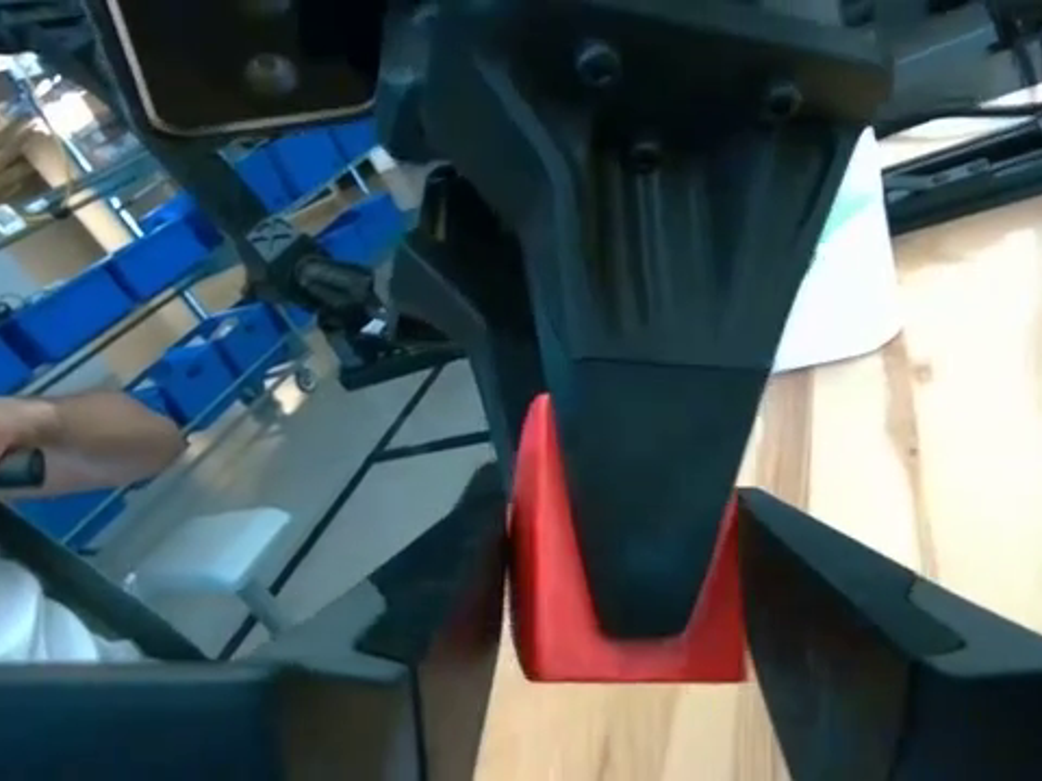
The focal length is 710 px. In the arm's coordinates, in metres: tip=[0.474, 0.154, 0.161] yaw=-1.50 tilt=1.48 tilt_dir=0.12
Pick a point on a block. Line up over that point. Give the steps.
Block: at (552, 597)
Where the gripper would land: (617, 515)
Offset right in the image ≈ -0.008 m
Offset up in the image ≈ -0.018 m
Image right, in the arm's axes = (cos(yaw), sin(yaw)) = (cos(-1.50), sin(-1.50)) = (0.071, -0.997)
Image up, in the arm's axes = (-sin(yaw), cos(yaw)) = (0.997, 0.071)
Move = offset right · image right + offset up · image up = -0.008 · (0.071, -0.997) + (-0.018) · (0.997, 0.071) = (-0.019, 0.007) m
New position = tip + move = (0.474, 0.154) + (-0.019, 0.007) = (0.455, 0.161) m
Length of the move = √((-0.019)² + 0.007²) = 0.02025 m
Lined up before the move (within 0.02 m)? 0.02025 ≥ 0.02, so no
